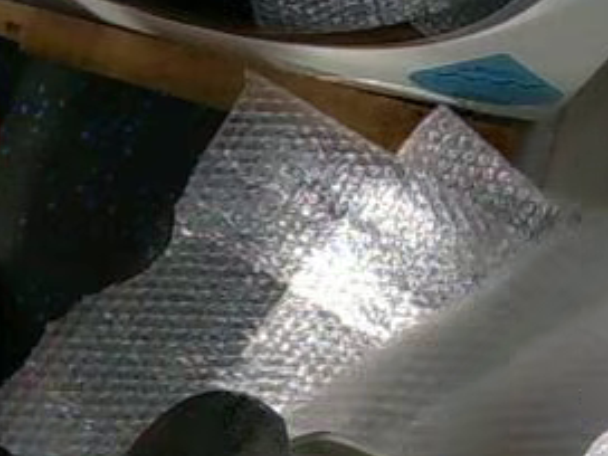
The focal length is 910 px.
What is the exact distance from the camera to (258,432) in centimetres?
8.9

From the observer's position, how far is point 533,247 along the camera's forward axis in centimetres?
57.3

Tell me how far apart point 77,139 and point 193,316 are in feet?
0.472

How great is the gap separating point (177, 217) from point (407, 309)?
167 mm

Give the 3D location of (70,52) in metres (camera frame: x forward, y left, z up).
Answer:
(0.726, 0.172, 0.128)

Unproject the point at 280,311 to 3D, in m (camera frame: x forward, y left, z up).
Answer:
(0.599, 0.015, -0.056)

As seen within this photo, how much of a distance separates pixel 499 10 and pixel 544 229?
0.201m

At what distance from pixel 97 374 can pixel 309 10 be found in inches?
10.57

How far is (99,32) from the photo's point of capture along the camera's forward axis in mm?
725

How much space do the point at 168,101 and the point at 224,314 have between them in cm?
15.0

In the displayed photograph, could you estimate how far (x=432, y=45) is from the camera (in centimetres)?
50.9

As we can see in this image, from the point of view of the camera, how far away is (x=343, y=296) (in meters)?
0.590

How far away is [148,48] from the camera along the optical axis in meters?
0.717

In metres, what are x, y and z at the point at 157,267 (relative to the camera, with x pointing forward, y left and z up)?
(0.619, 0.096, -0.028)

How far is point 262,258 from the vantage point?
60.6cm

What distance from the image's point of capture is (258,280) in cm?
60.6

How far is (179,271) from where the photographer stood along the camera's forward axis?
617mm
